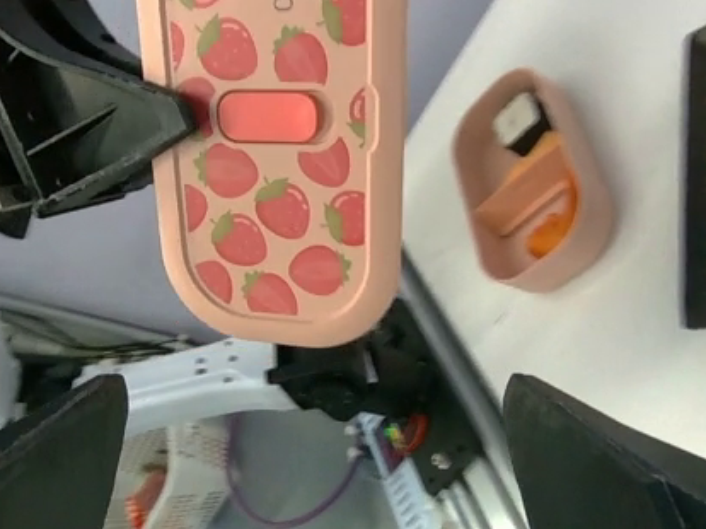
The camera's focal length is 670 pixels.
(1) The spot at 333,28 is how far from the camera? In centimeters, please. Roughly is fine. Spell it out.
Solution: twenty-three centimetres
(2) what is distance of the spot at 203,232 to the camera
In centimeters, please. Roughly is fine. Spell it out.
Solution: twenty-seven centimetres
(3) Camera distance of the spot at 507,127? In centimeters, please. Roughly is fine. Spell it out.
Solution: fifty-eight centimetres
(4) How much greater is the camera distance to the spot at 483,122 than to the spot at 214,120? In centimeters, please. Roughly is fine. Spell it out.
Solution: thirty-six centimetres
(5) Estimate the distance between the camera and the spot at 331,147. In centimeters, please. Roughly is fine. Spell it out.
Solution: twenty-four centimetres
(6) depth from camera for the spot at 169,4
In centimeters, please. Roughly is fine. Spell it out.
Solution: twenty-four centimetres
